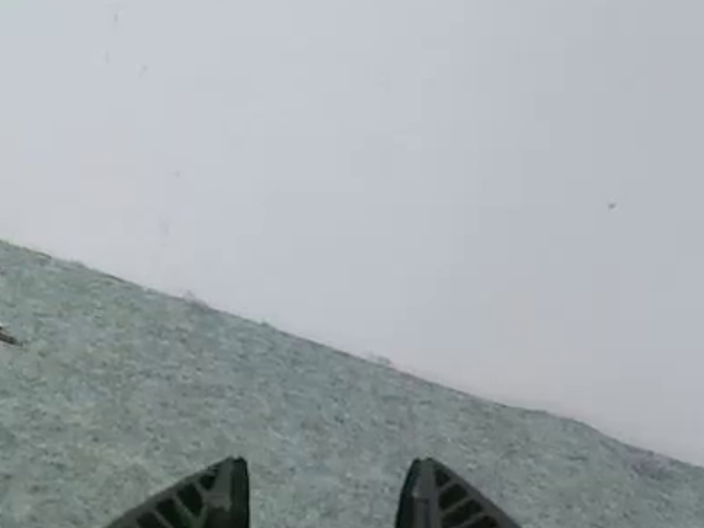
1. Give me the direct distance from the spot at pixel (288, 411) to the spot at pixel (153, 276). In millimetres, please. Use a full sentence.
As the crow flies, the spot at pixel (288, 411) to the spot at pixel (153, 276) is 143 millimetres.
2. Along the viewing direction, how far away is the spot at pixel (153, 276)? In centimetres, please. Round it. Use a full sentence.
From the lens, the spot at pixel (153, 276) is about 50 centimetres away.
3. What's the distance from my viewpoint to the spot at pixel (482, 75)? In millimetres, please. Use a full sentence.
Looking through the camera, the spot at pixel (482, 75) is about 421 millimetres away.
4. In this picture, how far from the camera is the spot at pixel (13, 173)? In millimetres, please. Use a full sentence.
The spot at pixel (13, 173) lies at roughly 487 millimetres from the camera.
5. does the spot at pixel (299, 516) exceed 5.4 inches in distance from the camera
yep
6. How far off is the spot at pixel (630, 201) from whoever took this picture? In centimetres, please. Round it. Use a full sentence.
Seen from the camera, the spot at pixel (630, 201) lies at a depth of 44 centimetres.
